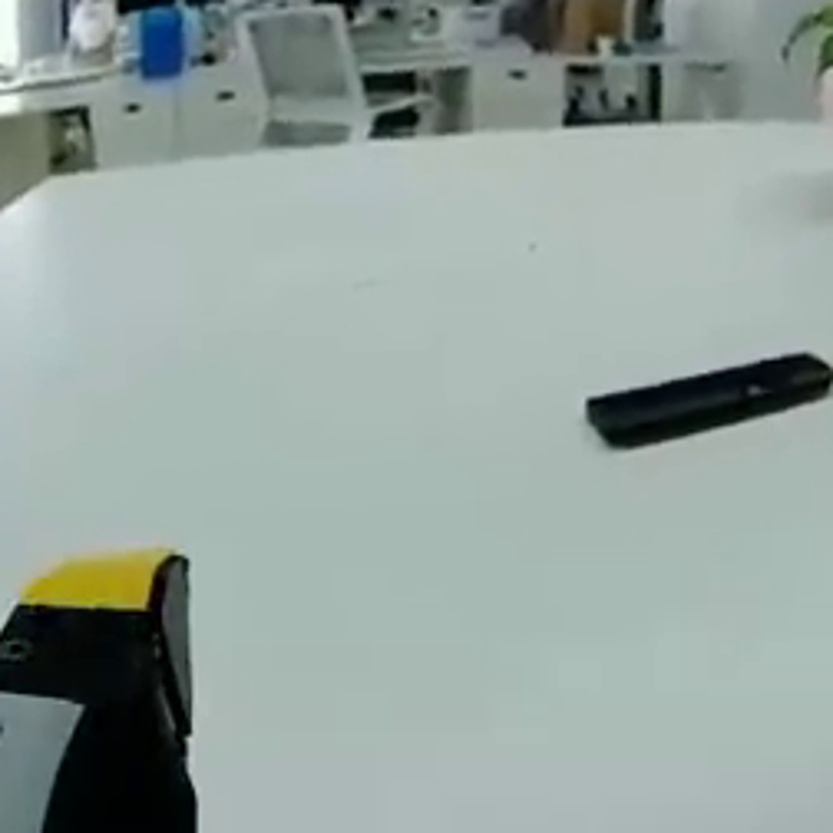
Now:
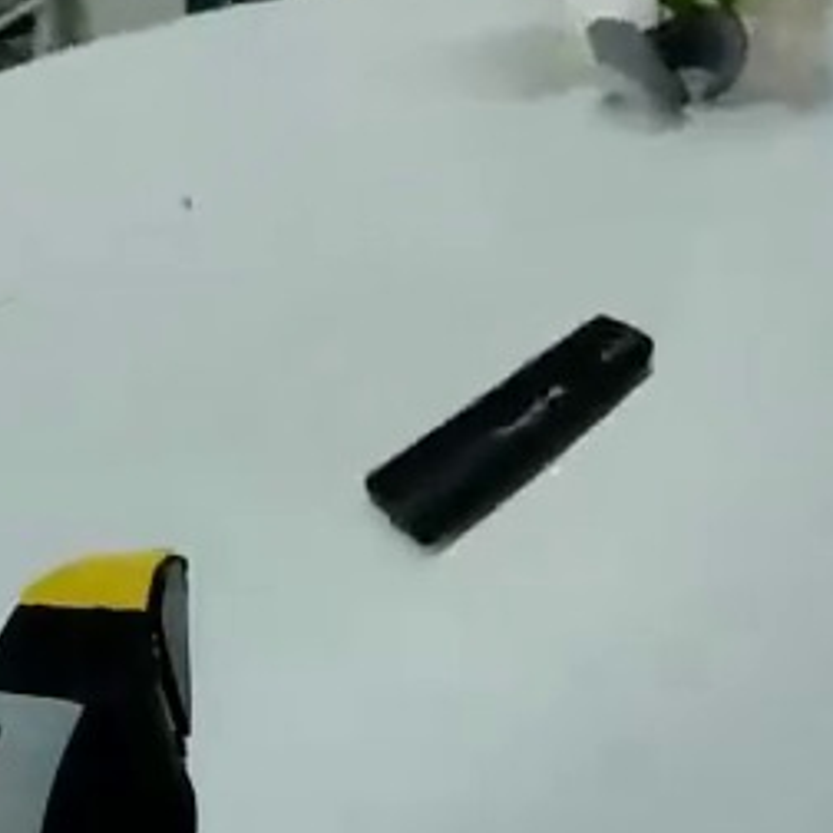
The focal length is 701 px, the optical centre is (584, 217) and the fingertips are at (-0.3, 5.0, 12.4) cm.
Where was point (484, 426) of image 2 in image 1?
[681, 394]
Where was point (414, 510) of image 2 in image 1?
[610, 426]
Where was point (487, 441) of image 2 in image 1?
[680, 404]
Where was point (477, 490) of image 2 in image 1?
[660, 427]
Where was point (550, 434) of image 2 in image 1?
[730, 412]
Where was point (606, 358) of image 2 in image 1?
[795, 381]
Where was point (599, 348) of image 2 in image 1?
[793, 373]
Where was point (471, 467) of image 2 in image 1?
[660, 414]
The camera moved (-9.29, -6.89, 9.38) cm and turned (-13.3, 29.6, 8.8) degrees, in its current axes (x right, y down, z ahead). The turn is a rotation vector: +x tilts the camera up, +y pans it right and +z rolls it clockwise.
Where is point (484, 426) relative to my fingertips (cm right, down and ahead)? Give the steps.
Match in image 1: (681, 394)
Lens distortion: small
Without the rotation = (681, 394) rotated by (13.3, -29.6, -8.8) degrees = (322, 242)
Parallax in y = 242 - 426 = -184 px
Pixels from centre = 242 - 217 = 25 px
Depth = (focal length * move down - pixels from centre * move ahead) / parallax = (701 * (-6.89) - 25 * 9.38) / (-184) = (-4829.89 - 234.5) / (-184) = -5064.39 / (-184) = 27.5 cm
Right of the camera: about -4.1 cm
Down from the camera: about 8.5 cm
From the fingertips = (right, down, depth) - fingertips = (-4.1, 8.5, 27.5) - (-0.3, 5.0, 12.4) = (-3.8, 3.5, 15.1) cm
Between the fingers? no
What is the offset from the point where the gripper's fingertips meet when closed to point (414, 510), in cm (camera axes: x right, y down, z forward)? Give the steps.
Match in image 1: (610, 426)
Lens distortion: too large to triangulate
Depth by eye: about 23.2 cm
Right of the camera: about -6.1 cm
Down from the camera: about 10.6 cm
From the fingertips = (right, down, depth) - fingertips = (-6.1, 10.6, 23.2) - (-0.3, 5.0, 12.4) = (-5.8, 5.6, 10.8) cm
Between the fingers? no
